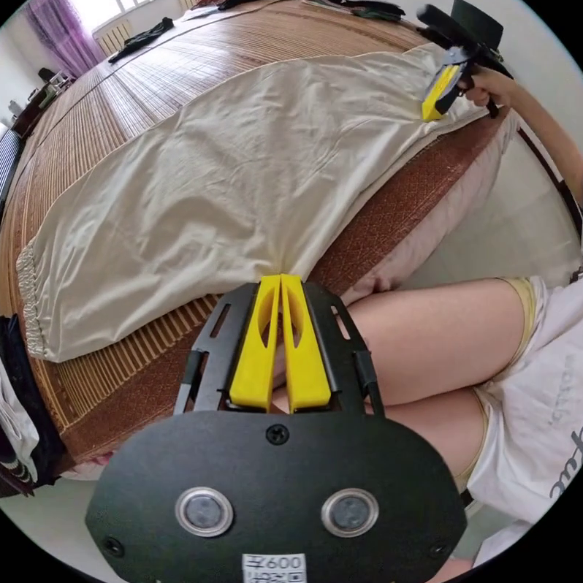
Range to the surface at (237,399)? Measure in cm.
6.4 centimeters
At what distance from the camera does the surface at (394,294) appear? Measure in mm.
260 millimeters
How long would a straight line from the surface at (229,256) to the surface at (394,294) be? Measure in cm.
21.6 centimeters
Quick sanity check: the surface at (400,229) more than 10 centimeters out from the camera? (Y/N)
Y
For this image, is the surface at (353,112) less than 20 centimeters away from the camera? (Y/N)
N
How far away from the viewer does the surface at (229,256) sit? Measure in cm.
23.2 centimeters
